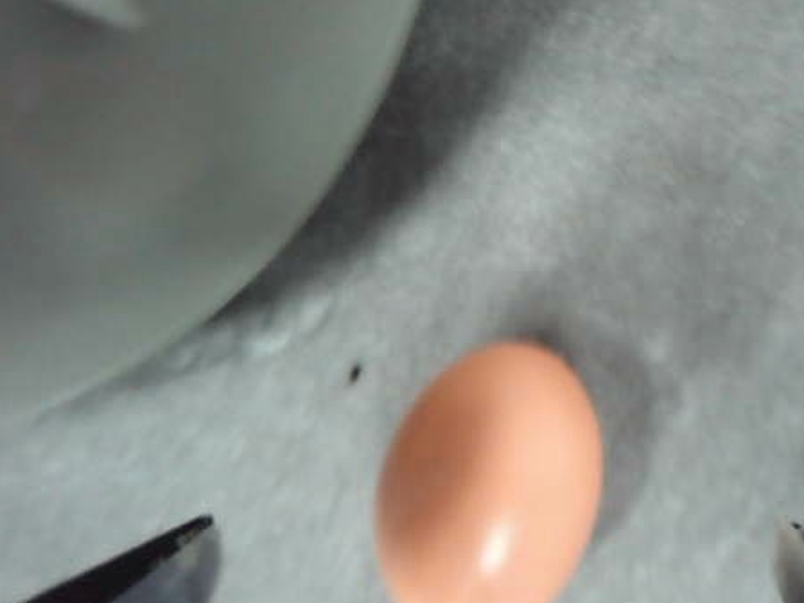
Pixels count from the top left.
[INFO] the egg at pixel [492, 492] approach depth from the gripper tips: 14 mm
